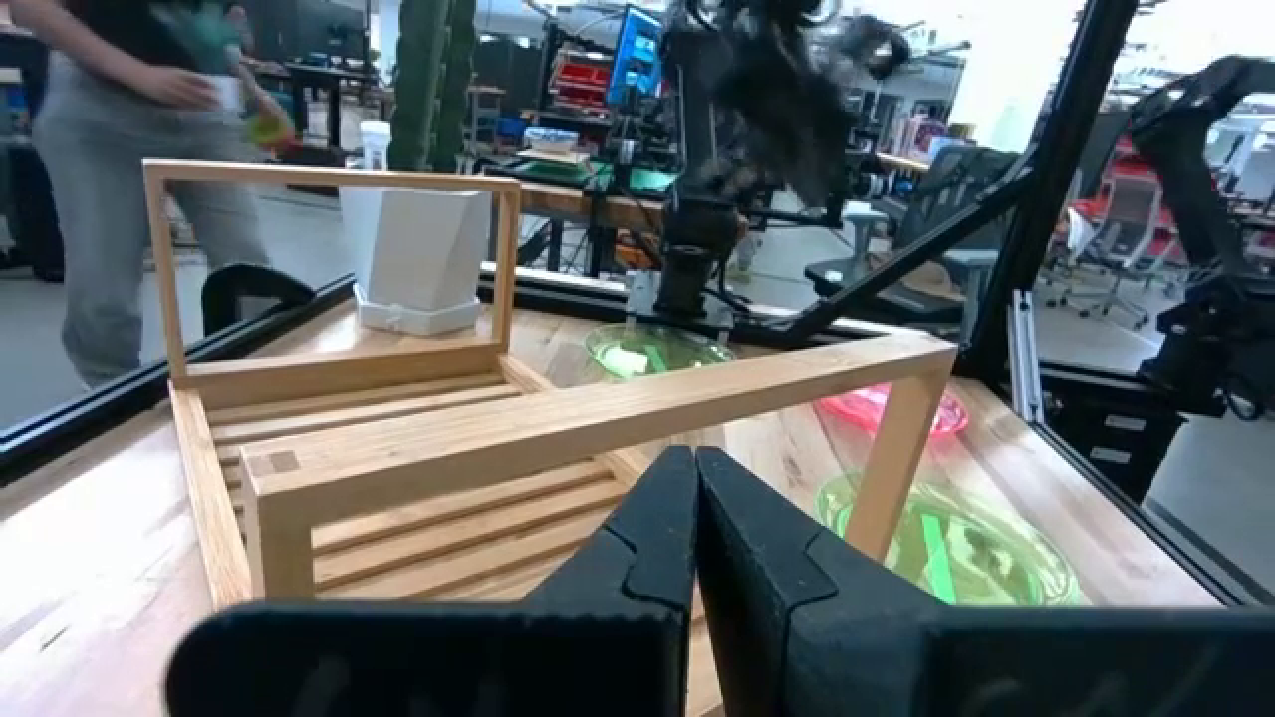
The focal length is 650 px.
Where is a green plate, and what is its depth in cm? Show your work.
Pixel: (644, 349)
Edges: (588, 351), (730, 351)
Size in the image = 730 - 588 = 142 px
Real size ≈ 16.2 cm
Distance from the camera = focal length × real size / size in the image = 650 × 16.2 / 142 = 74.2 cm
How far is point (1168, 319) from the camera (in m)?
0.78
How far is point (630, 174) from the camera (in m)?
2.04
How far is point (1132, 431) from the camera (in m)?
0.77
